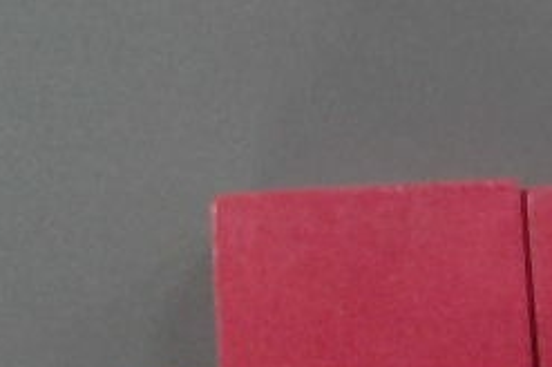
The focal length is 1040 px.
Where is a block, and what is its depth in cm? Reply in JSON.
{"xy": [374, 305], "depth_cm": 16.0}
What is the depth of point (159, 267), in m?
0.211
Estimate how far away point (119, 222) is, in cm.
21.2
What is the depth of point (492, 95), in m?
0.213
